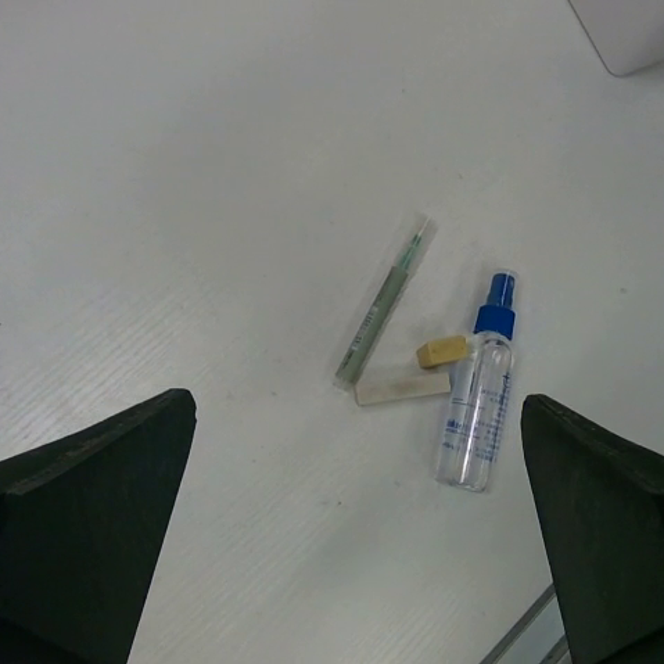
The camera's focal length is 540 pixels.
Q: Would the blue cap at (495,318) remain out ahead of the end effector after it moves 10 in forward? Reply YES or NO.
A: NO.
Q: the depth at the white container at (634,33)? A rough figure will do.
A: 14 in.
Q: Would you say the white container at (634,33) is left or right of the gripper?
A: Right.
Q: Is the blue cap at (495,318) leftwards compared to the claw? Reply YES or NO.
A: NO.
